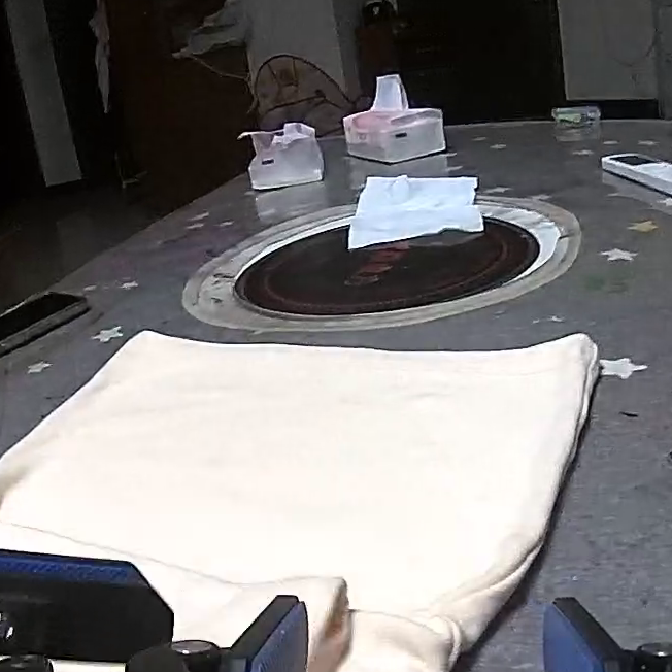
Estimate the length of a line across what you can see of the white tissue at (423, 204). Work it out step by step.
Real span ≈ 11.3 cm
Edges: (353, 214), (475, 198)
Span in the image = √((475 - 353)² + (214 - 198)²) = 123 px
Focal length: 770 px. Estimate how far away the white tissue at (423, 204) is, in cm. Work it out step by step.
Distance from the camera = focal length · real span / span in the image = 770 · 11.3 / 123 = 70.7 cm
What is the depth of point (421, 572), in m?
0.261
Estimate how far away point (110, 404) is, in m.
0.401
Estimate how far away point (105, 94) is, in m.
3.688
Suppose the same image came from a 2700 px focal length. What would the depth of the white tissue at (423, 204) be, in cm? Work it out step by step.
Distance from the camera = focal length · real span / span in the image = 2700 · 11.3 / 123 = 248.0 cm
